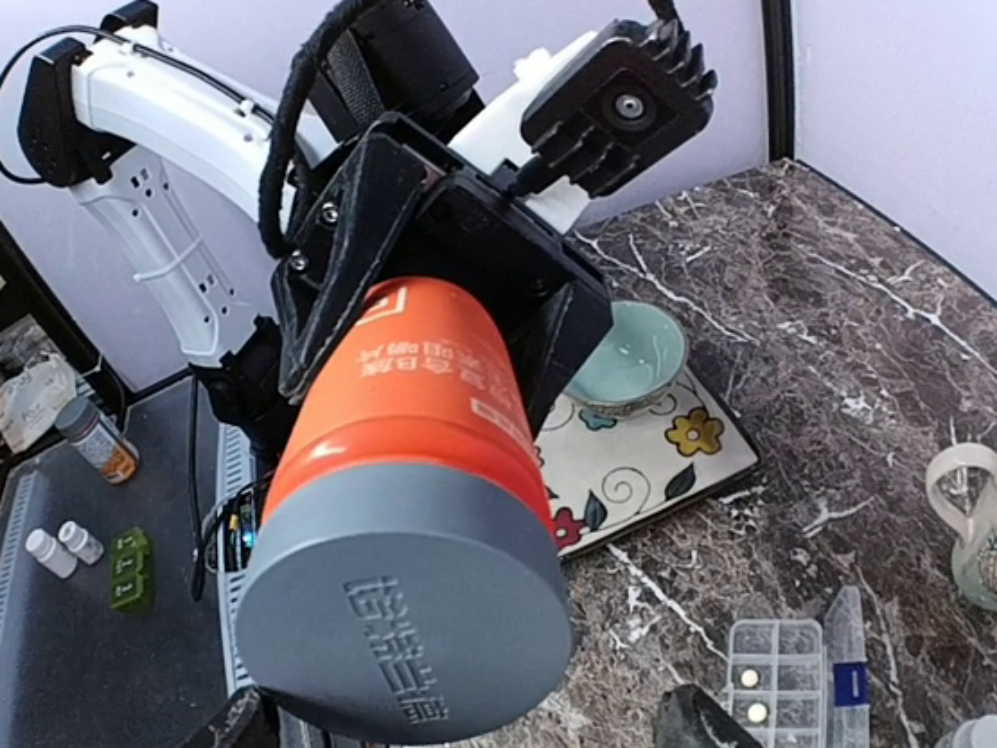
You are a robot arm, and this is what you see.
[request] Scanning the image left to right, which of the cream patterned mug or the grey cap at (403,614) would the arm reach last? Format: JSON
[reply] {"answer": "the cream patterned mug"}
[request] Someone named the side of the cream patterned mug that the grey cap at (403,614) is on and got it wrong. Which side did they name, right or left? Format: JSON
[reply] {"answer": "right"}
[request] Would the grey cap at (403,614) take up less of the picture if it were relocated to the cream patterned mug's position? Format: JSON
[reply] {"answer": "yes"}
